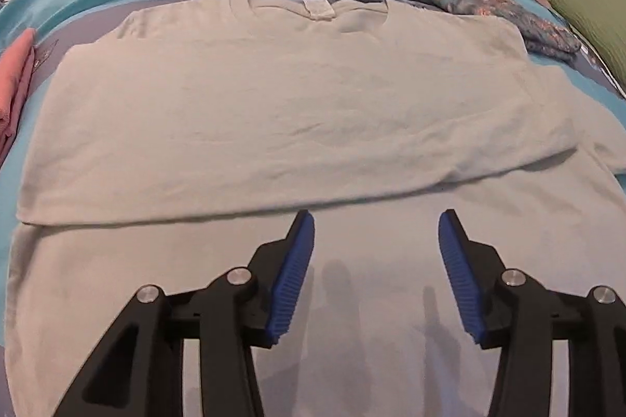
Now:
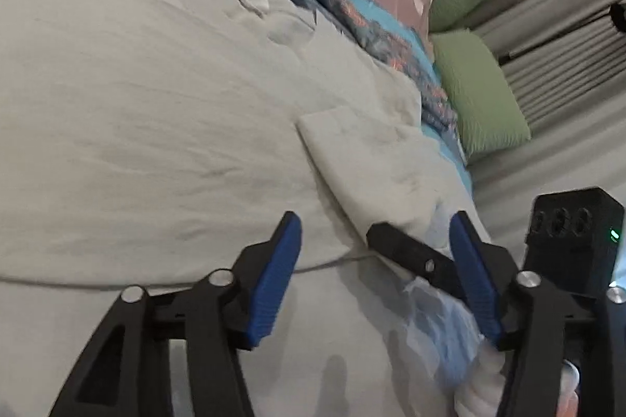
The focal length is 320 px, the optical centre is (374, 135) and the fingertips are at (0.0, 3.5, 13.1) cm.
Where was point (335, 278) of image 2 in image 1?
[437, 197]
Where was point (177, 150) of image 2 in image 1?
[265, 122]
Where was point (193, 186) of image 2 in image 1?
[283, 142]
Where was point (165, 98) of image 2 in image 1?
[253, 93]
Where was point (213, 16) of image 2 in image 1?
[284, 34]
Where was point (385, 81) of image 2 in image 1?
[476, 28]
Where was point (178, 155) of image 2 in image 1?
[268, 125]
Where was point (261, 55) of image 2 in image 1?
[334, 44]
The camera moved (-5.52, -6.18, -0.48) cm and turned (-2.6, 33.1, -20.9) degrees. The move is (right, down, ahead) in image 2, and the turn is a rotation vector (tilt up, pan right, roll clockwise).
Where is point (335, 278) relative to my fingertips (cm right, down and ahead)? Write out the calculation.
In image 1: (437, 197)
Lens distortion: small
Corrected for the turn = (437, 197) rotated by (2.6, -33.1, 20.9) degrees = (223, 170)
Shift in x = 223 - 335 = -112 px
Pixels from centre = 223 - 374 = -151 px
Depth = (focal length * move right - pixels from centre * move ahead) / shift = (320 * (-5.52) - (-151) * (-0.48)) / (-112) = (-1766.4 - 72.48) / (-112) = -1838.88 / (-112) = 16.4 cm
Right of the camera: about -2.2 cm
Down from the camera: about 7.9 cm
From the fingertips = (right, down, depth) - fingertips = (-2.2, 7.9, 16.4) - (0.0, 3.5, 13.1) = (-2.2, 4.4, 3.3) cm
Between the fingers? no
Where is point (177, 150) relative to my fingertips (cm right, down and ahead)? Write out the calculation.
In image 1: (265, 122)
Lens distortion: too large to triangulate
Estimated depth: about 12.5 cm
Right of the camera: about -8.9 cm
Down from the camera: about 0.7 cm
From the fingertips = (right, down, depth) - fingertips = (-8.9, 0.7, 12.5) - (0.0, 3.5, 13.1) = (-8.9, -2.8, -0.6) cm
Between the fingers? no
